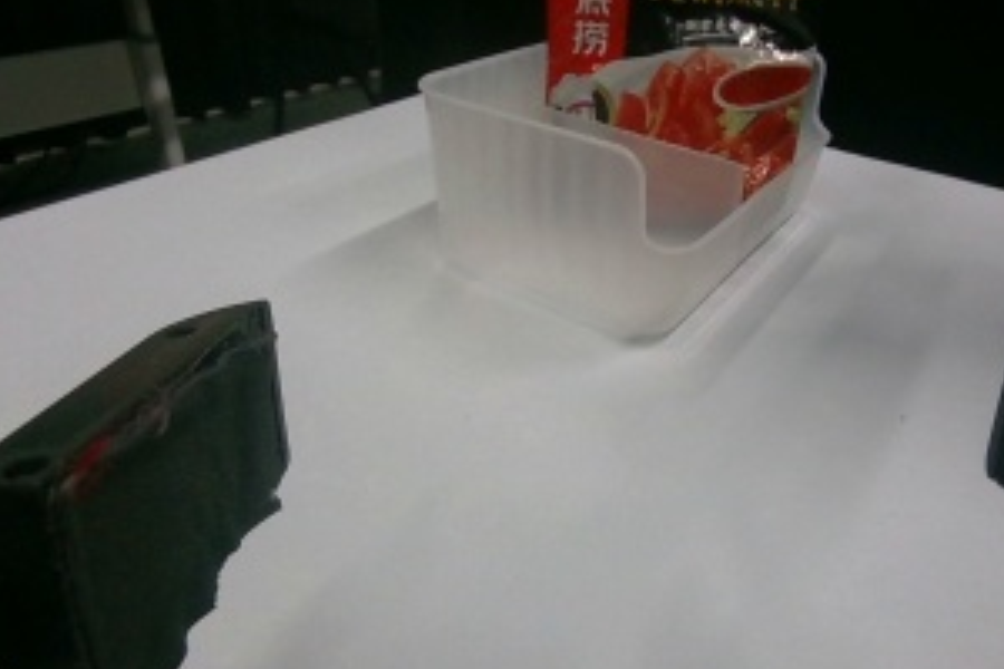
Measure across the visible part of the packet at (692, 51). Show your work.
Physical span: about 13.6 cm
Edge pixels: (550, 51), (811, 51)
Span in the image = 811 - 550 = 261 px
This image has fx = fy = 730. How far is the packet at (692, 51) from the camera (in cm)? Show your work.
Distance = focal length * physical span / span in the image = 730 * 13.6 / 261 = 38.0 cm
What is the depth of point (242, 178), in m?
0.451
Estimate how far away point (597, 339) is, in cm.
32.9
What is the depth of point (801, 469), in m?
0.268
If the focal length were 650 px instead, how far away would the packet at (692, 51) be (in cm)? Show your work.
Distance = focal length * physical span / span in the image = 650 * 13.6 / 261 = 33.9 cm
